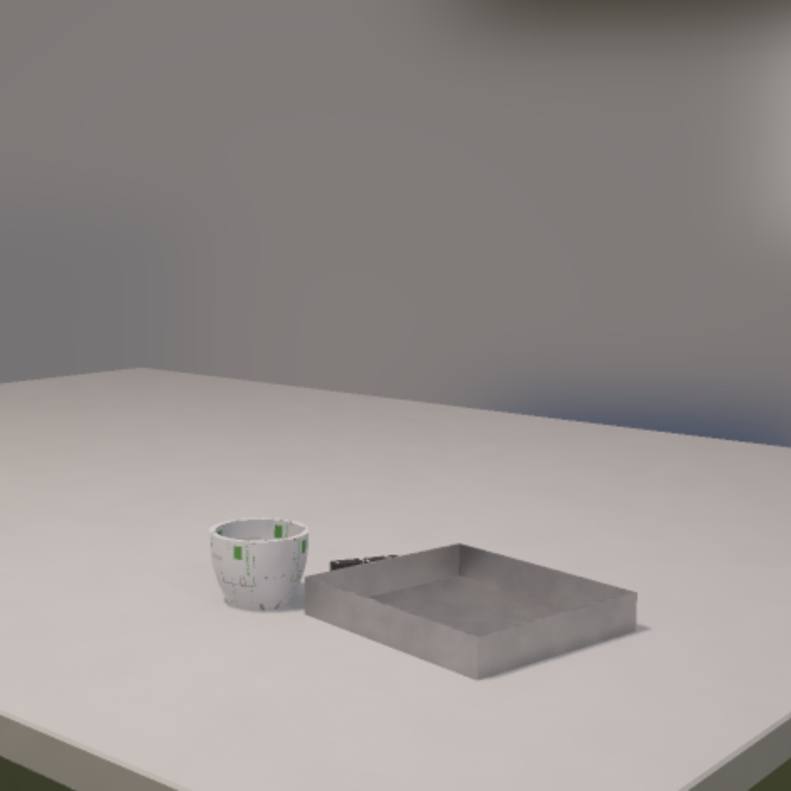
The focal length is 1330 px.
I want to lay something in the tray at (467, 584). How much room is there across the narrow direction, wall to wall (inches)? 6.2in
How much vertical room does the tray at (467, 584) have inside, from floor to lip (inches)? 1.0in
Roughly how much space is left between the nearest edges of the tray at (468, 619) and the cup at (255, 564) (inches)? 0.5in
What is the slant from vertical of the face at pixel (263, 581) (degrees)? 15°
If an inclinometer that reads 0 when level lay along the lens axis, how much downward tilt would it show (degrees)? 8°
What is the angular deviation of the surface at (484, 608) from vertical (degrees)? 90°
